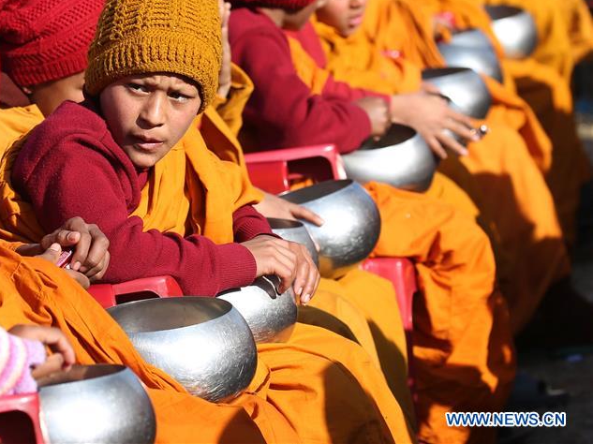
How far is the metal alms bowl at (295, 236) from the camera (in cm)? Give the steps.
Edge pixels: (267, 218), (318, 256)
Real size ≈ 16.4 cm
Apparent size = √((318 − 267)² + (256 − 218)²) = 64 px
Focal length ≈ 2660 px
Depth = focal length × real size / apparent size = 2660 × 16.4 / 64 = 681.6 cm
